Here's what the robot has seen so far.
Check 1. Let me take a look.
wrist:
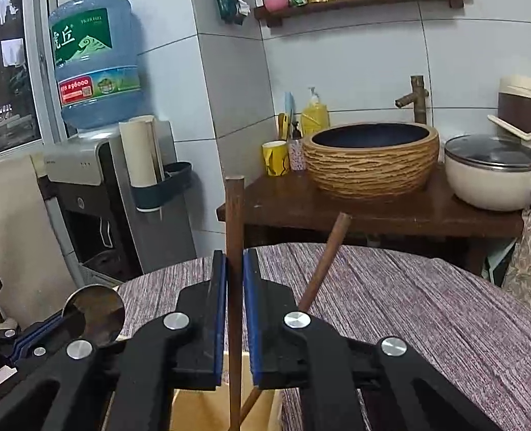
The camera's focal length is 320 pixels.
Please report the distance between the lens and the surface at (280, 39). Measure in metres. 1.018
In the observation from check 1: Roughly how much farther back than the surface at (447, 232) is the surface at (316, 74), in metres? 0.417
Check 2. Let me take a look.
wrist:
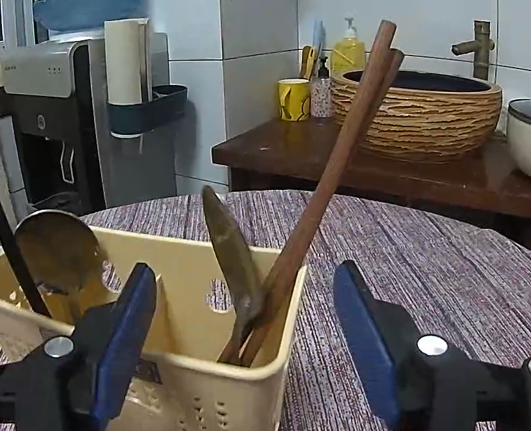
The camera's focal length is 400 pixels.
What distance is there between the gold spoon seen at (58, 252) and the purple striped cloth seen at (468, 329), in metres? 0.335
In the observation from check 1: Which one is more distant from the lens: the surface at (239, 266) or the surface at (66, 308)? surface at (66, 308)
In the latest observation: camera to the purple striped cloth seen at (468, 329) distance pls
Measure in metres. 0.320
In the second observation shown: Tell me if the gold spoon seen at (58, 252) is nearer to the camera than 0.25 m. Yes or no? yes
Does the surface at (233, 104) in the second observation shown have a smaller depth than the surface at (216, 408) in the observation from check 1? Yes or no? no
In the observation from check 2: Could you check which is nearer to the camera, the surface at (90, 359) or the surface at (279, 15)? surface at (90, 359)
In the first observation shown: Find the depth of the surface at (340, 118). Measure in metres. 1.058
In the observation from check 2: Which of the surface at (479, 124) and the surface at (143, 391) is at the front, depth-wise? surface at (143, 391)
